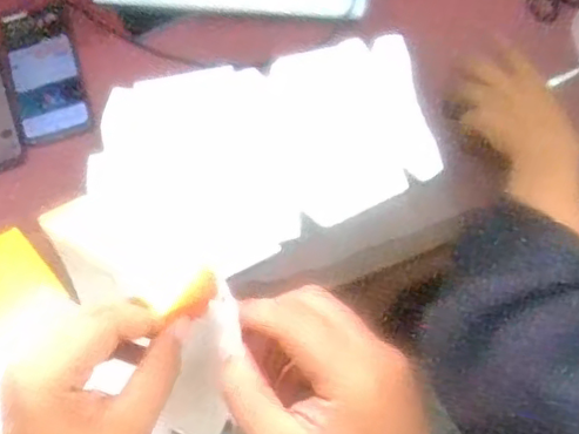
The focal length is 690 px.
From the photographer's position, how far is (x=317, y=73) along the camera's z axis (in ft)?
2.47

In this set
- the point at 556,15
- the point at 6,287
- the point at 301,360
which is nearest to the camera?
the point at 301,360

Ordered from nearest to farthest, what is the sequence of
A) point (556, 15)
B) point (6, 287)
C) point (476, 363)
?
point (476, 363) < point (6, 287) < point (556, 15)

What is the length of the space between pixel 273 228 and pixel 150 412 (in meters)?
0.34

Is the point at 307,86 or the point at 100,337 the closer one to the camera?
the point at 100,337

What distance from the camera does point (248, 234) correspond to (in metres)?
0.66

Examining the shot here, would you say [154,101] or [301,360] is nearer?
[301,360]

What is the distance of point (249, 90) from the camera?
75.2 centimetres

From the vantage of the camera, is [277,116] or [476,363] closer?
[476,363]

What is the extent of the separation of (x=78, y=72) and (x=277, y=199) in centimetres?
27.6

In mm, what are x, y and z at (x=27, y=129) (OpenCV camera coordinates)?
(-284, -96, 724)

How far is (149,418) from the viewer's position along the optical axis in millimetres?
340

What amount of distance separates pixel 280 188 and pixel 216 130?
101 mm

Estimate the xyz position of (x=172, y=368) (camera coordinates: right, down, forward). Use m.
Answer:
(-0.061, 0.079, 0.353)

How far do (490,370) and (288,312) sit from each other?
0.626ft

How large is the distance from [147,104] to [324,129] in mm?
193

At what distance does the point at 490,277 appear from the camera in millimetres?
472

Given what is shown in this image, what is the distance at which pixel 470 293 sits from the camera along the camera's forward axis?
1.562 feet

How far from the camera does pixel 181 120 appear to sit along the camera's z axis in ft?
2.41

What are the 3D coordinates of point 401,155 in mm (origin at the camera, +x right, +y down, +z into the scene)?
(108, -60, 700)

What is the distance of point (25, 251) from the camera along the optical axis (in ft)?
2.04

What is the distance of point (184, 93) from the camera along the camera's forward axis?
29.48 inches

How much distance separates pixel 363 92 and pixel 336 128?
50 mm
